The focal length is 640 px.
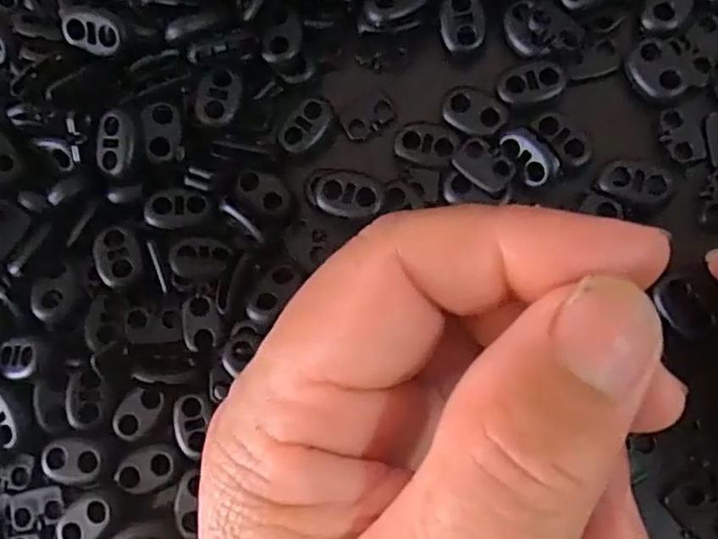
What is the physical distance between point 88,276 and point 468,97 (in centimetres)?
13.0

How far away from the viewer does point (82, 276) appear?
0.648 ft

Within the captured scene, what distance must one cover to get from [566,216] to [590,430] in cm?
3.2

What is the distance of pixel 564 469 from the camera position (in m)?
0.081

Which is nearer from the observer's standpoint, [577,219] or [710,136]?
[577,219]

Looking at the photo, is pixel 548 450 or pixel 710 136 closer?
pixel 548 450

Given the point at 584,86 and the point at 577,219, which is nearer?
the point at 577,219

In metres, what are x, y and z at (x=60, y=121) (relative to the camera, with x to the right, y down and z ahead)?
(-0.091, -0.045, 0.194)

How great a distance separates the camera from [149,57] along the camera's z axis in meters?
0.202

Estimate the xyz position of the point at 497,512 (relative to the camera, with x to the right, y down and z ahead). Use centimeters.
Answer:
(1.8, 3.1, 8.2)

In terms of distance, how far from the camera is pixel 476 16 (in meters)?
0.201

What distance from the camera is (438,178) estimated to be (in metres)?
0.198

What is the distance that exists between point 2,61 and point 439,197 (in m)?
0.150

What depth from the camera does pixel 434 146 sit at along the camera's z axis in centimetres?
19.6

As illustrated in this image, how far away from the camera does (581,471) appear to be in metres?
0.081

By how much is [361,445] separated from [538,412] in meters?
0.028

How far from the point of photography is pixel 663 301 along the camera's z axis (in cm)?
18.2

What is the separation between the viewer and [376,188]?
189mm

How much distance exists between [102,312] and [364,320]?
0.423 feet

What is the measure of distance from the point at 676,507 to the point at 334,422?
128 mm

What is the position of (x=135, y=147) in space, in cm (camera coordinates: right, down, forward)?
(-6.8, -3.7, 19.5)
